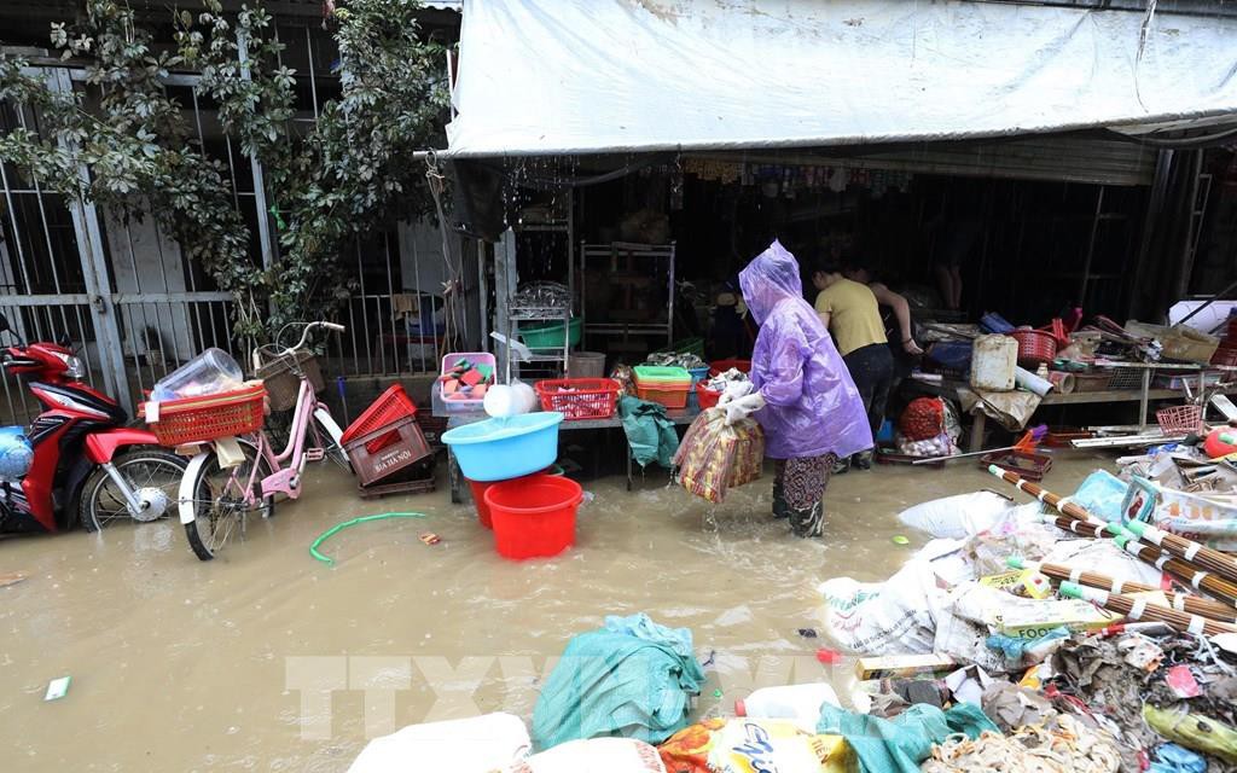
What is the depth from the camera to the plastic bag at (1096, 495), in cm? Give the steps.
Edges: (1073, 492), (1121, 519)
Actual size across the view ≈ 31.7 cm
Size in the image = sqrt((1121 - 1073)^2 + (519 - 492)^2) = 55 px
Focal length ≈ 640 px
Depth = focal length * actual size / size in the image = 640 * 31.7 / 55 = 368.9 cm
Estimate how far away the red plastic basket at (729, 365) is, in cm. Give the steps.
Edges: (709, 367), (751, 365)
Actual size across the view ≈ 38.0 cm
Size in the image = sqrt((751 - 709)^2 + (367 - 365)^2) = 42 px
Depth = focal length * actual size / size in the image = 640 * 38.0 / 42 = 579.0 cm
